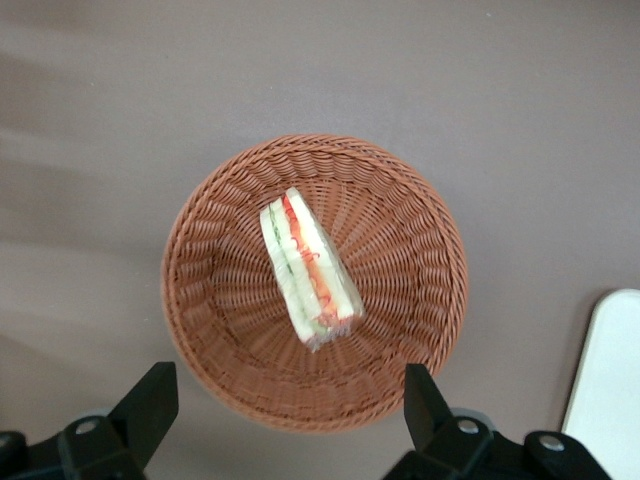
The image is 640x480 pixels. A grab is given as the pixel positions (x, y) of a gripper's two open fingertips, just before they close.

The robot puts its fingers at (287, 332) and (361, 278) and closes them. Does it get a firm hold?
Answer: Yes

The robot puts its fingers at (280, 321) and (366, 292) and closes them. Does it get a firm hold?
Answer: Yes

